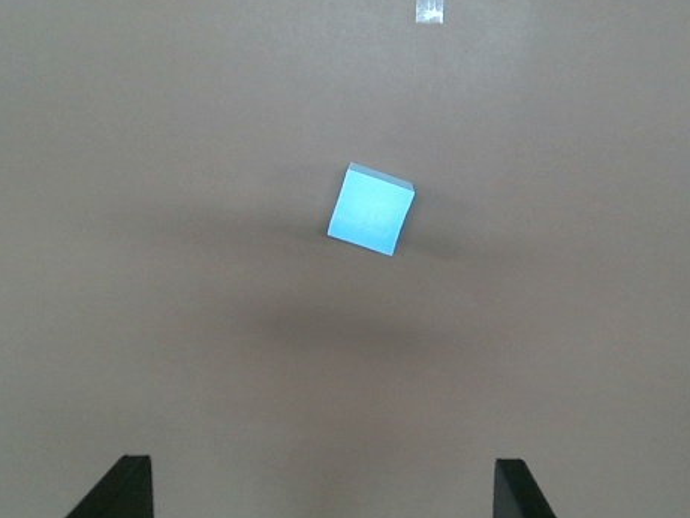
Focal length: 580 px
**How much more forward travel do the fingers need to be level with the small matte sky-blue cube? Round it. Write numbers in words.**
thirty-five centimetres

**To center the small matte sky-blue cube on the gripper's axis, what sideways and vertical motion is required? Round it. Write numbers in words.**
right: two centimetres, then up: seven centimetres

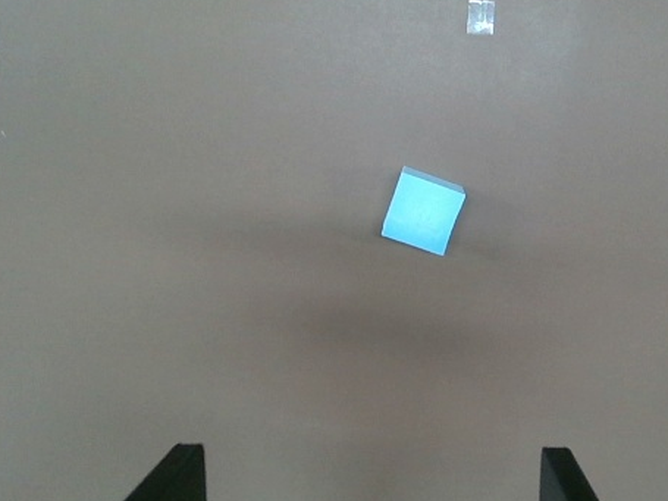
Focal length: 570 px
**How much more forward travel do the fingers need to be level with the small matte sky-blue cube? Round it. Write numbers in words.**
thirty-seven centimetres

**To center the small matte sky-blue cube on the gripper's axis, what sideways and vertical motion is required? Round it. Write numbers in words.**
right: two centimetres, then up: seven centimetres

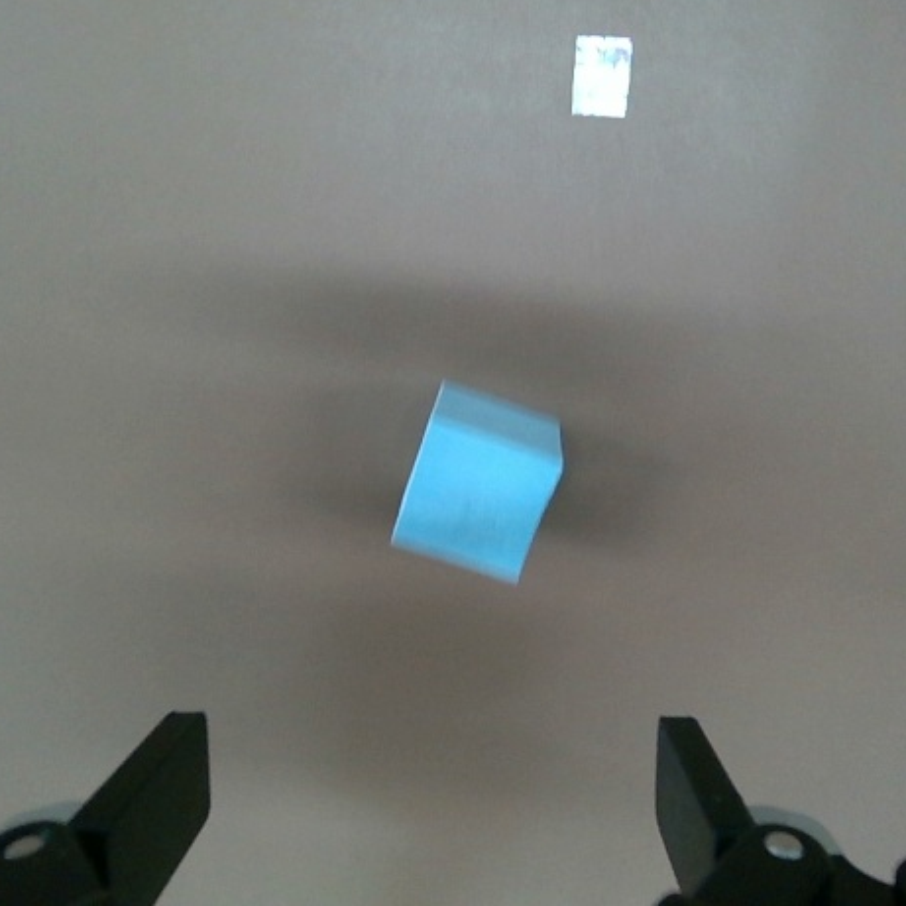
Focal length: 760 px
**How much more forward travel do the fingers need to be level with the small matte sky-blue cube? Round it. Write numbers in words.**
seventeen centimetres

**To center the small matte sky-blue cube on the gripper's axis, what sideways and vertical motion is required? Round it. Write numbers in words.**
right: one centimetre, then up: four centimetres

